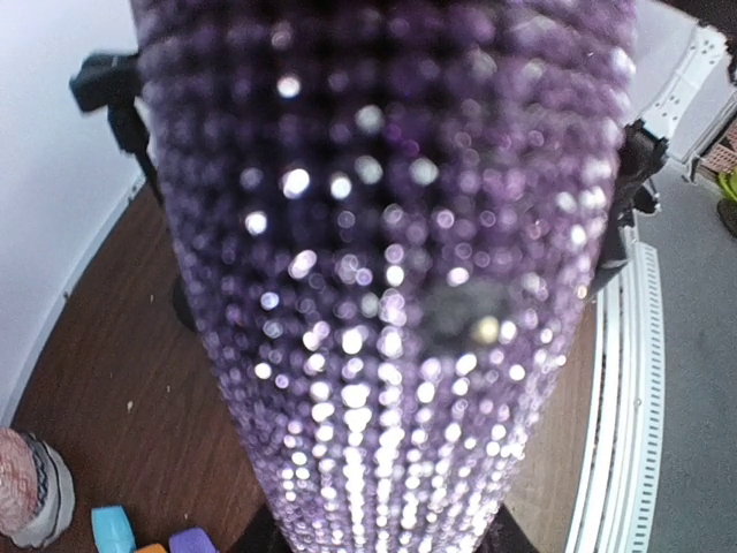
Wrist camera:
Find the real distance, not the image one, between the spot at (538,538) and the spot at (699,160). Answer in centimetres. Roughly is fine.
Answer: 87 cm
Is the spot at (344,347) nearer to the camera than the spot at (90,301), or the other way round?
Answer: the spot at (344,347)
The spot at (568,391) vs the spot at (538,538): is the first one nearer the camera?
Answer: no
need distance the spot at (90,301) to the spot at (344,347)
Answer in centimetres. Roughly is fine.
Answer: 54 cm
